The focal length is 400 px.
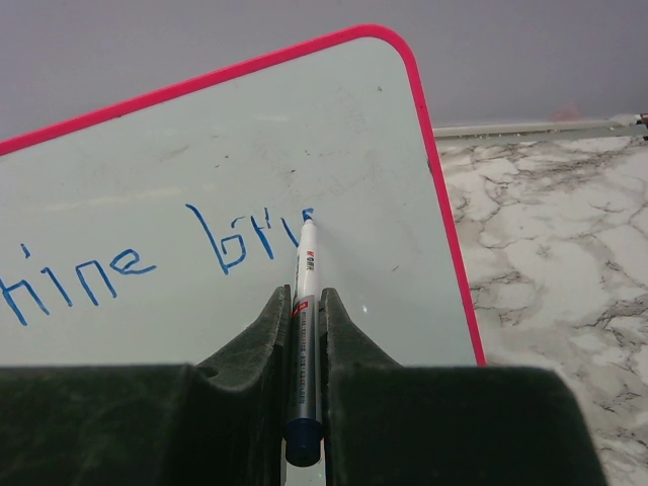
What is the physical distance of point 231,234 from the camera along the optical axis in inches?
7.88

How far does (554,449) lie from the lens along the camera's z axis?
3.0 centimetres

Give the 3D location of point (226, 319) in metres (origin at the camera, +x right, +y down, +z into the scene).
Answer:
(-0.054, 0.039, 0.211)

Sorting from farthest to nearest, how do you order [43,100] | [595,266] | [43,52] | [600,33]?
[43,100], [43,52], [600,33], [595,266]

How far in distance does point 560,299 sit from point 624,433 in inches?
4.44

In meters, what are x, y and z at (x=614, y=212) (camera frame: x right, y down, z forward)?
(0.292, -0.035, 0.399)

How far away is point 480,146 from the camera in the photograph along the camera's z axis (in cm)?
47.8

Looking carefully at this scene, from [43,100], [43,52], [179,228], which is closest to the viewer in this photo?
[179,228]

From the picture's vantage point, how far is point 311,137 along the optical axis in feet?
0.630

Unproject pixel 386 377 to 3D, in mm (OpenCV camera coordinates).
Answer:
(5, 11, 35)

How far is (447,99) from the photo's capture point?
48.7cm

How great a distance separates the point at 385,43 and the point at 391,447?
7.55 inches

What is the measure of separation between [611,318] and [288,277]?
11.90 inches

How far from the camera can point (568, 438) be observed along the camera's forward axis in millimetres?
31

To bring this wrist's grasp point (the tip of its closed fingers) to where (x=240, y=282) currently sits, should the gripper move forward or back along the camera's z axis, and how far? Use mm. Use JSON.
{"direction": "forward", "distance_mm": 58}

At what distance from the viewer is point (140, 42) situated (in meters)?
0.445

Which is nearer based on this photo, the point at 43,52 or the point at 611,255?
the point at 611,255

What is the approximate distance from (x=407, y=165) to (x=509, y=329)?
22.5 cm

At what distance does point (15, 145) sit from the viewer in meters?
0.178

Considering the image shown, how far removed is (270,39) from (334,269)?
0.337m

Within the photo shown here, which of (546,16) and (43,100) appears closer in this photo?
(546,16)

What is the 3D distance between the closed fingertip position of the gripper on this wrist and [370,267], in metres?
0.067

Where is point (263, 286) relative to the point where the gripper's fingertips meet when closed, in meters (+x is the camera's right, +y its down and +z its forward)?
(-0.027, 0.001, 0.059)

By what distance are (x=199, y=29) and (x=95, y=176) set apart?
319 millimetres

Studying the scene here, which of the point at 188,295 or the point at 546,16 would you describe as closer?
the point at 188,295

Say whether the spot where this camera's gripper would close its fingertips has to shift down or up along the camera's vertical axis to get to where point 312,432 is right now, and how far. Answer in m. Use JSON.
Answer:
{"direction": "down", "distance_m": 0.022}

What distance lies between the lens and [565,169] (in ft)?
1.440
